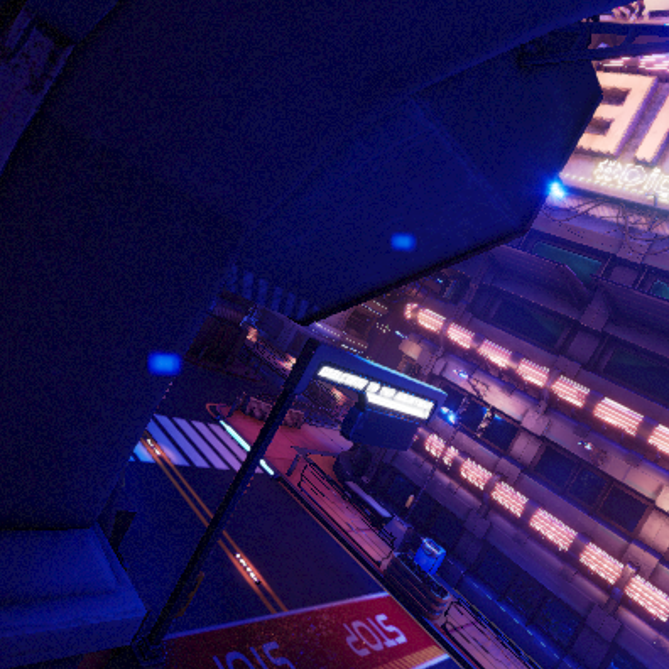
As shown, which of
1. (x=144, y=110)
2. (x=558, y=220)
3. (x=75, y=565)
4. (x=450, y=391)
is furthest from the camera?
(x=450, y=391)

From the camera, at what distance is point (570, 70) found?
832cm

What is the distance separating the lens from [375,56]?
458 cm

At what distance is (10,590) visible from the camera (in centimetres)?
533

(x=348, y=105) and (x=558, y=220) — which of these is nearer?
(x=348, y=105)

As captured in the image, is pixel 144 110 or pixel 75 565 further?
pixel 75 565

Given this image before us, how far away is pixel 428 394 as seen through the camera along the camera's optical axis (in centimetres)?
1286

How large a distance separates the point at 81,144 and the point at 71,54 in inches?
33.6

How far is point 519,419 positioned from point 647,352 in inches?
209

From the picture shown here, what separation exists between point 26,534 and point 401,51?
19.6 feet

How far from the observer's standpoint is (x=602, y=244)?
72.6 feet

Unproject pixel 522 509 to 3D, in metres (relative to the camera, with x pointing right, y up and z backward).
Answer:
(6.90, -6.38, -21.08)

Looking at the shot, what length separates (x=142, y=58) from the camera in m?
3.97

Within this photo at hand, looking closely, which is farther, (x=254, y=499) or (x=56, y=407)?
(x=254, y=499)

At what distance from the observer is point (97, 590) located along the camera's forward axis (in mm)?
6060

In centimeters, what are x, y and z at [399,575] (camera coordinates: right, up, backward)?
(221, -835, -1985)

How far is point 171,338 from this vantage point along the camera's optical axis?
577 centimetres

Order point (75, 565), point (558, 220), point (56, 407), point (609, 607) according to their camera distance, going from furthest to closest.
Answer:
point (558, 220) → point (609, 607) → point (75, 565) → point (56, 407)

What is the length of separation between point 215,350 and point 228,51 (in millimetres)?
32863

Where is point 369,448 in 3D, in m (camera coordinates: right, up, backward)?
(1.56, -5.29, -26.19)

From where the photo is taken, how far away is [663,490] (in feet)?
64.0

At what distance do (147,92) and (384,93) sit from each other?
84.9 inches

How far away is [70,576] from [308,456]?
22.6 m
